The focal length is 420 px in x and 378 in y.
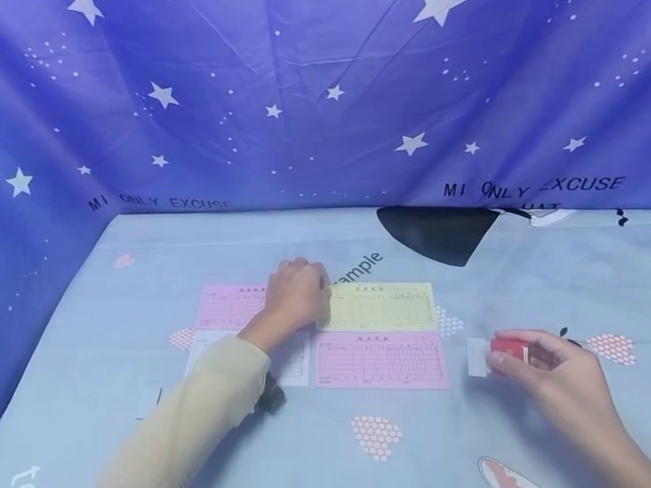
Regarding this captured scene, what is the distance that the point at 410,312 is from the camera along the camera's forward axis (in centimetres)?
60.9

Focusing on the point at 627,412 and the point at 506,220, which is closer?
the point at 627,412

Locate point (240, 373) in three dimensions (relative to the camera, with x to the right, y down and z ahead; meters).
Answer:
(-0.091, 0.152, 0.444)

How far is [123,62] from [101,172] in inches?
9.73

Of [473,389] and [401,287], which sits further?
[401,287]

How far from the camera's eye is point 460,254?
26.31 inches

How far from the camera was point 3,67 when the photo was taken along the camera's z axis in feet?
1.624

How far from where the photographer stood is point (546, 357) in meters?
0.452

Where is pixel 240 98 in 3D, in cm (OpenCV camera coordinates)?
(-10.7, -20.2, 51.5)

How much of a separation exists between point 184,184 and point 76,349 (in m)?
0.325

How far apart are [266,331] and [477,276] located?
12.94 inches

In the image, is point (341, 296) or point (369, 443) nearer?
point (369, 443)

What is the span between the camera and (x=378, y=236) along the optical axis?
2.295 ft

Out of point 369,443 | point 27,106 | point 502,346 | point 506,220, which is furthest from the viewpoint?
point 506,220

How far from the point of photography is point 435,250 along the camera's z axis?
2.211 feet

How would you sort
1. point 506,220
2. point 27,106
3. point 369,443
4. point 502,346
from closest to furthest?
point 502,346
point 369,443
point 27,106
point 506,220

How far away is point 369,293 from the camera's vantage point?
0.630m

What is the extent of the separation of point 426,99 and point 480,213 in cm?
26.8

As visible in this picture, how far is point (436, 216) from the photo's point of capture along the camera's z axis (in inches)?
28.15

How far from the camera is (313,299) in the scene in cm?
55.1

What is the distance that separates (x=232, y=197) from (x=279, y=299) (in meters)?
0.251

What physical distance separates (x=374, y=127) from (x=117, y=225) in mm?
509

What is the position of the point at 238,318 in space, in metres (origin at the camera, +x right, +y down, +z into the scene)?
(-0.129, 0.122, 0.618)
